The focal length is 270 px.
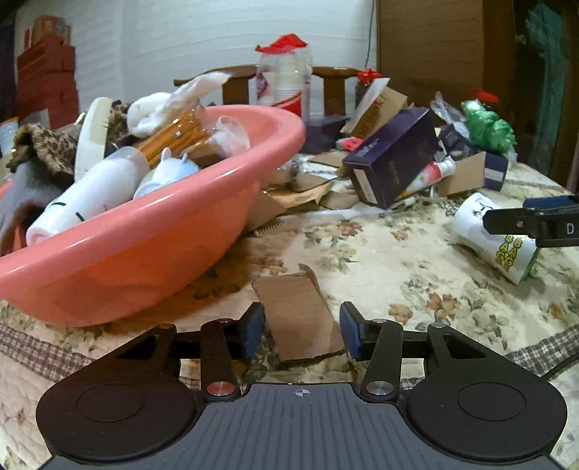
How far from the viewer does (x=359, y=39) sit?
3.758 feet

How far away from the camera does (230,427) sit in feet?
0.155

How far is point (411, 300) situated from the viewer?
17.7cm

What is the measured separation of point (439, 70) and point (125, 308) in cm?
116.9

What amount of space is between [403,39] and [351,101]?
471 mm

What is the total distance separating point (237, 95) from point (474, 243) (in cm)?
100.1

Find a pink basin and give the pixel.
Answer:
[152, 231]

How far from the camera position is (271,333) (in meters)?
0.147

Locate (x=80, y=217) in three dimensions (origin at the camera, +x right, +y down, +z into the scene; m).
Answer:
(-0.102, -0.013, 0.094)

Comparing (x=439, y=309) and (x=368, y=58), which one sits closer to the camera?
(x=439, y=309)

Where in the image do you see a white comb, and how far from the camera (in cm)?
(318, 219), 26.9 cm

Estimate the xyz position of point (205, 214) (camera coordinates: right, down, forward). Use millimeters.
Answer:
(-48, -15, 130)

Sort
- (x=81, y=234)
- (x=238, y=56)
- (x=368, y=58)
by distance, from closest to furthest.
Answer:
(x=81, y=234), (x=238, y=56), (x=368, y=58)

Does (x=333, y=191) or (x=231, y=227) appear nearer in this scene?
(x=231, y=227)

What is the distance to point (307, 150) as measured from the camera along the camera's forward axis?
48.1cm

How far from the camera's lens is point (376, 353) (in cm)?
7.8

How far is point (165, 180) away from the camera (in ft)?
0.442

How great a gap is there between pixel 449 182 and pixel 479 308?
207 millimetres

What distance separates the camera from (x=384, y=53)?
45.89 inches
